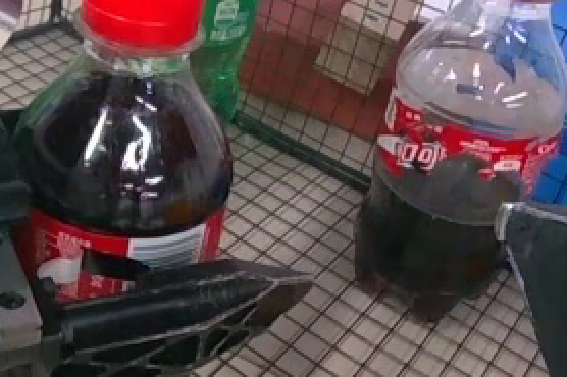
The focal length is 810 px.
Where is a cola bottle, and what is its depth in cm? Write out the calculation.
Pixel: (468, 139)
Opposite edges: (390, 99), (557, 144)
Size in pixels = √((557 − 390)² + (144 − 99)²) = 173 px
Actual size ≈ 6.1 cm
Distance = focal length × actual size ÷ size in pixels = 810 × 6.1 ÷ 173 = 28.6 cm
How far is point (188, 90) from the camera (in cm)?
20.4
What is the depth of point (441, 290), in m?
0.322
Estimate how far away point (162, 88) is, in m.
0.197
